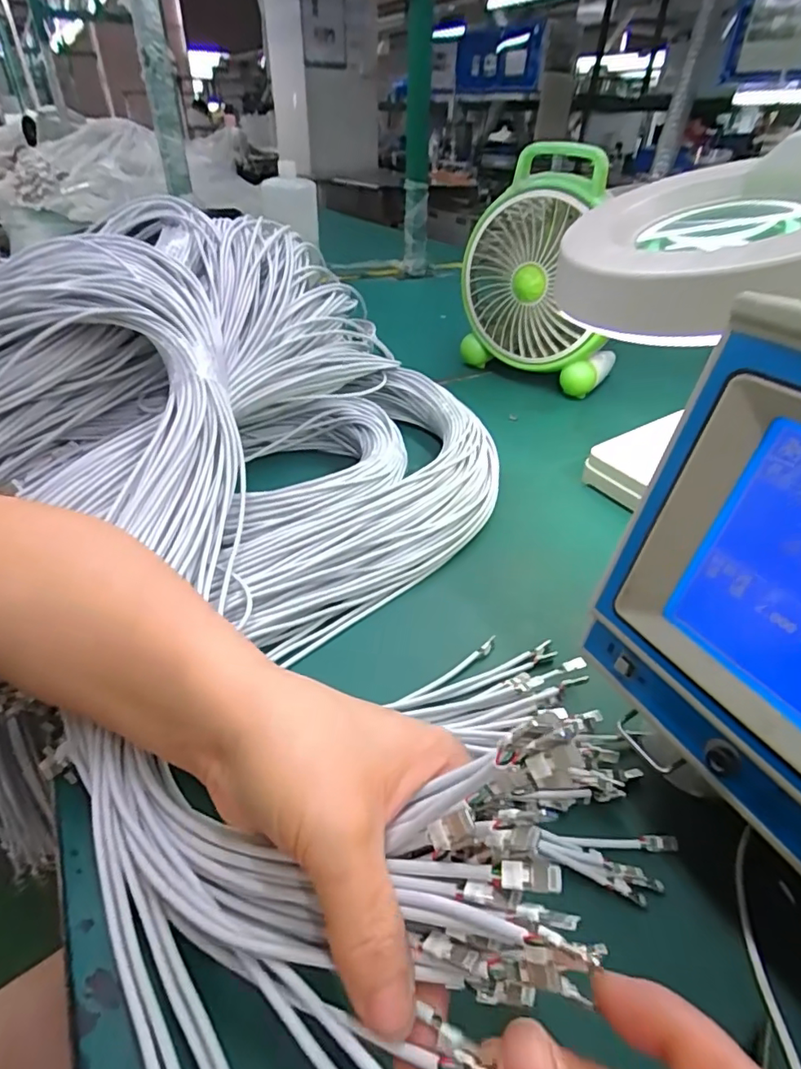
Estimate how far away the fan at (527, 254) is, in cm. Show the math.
Endpoints: (570, 141), (570, 398)
Physical size ≈ 31.7 cm
Size in the image = 398 - 141 = 257 px
Focal length ≈ 550 px
Distance = focal length × physical size / size in the image = 550 × 31.7 / 257 = 67.8 cm
